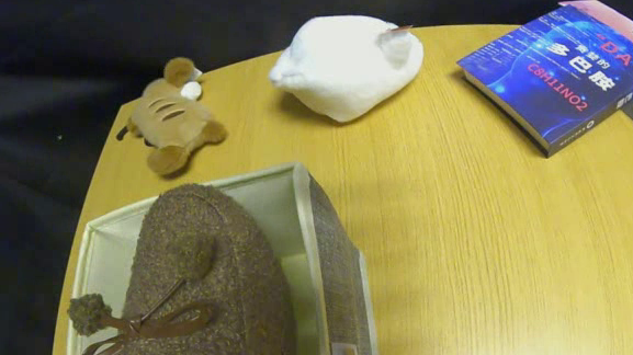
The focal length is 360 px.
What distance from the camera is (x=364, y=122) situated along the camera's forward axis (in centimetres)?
45.5

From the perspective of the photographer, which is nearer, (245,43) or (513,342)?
(513,342)

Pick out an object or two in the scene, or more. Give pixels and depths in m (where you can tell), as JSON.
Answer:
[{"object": "small brown plush animal toy", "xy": [170, 121], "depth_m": 0.486}, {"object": "round light wooden desk", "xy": [549, 285], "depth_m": 0.274}, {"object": "blue-covered book", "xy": [557, 75]}, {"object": "brown fuzzy fabric shoe", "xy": [217, 301]}, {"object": "small fuzzy pom-pom", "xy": [90, 315]}]

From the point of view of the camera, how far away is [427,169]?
1.273 feet

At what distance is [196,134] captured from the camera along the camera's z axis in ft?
1.588

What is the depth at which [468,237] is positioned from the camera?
0.328 m

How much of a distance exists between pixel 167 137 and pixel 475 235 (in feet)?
1.351

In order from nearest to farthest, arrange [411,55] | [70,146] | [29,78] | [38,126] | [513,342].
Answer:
[513,342], [411,55], [29,78], [38,126], [70,146]

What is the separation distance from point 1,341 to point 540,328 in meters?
0.972

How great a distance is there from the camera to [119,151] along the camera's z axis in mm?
619

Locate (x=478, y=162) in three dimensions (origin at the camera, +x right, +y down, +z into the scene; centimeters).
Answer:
(17.9, -2.7, 37.3)

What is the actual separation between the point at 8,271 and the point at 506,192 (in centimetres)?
96.8

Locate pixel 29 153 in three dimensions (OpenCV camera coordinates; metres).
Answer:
(-0.746, -0.125, 0.739)

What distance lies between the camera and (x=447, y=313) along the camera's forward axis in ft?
0.947

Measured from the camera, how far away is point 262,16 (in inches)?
22.78

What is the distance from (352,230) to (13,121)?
0.867 metres

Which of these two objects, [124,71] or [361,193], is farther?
[124,71]

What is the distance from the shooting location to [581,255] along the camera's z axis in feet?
0.911
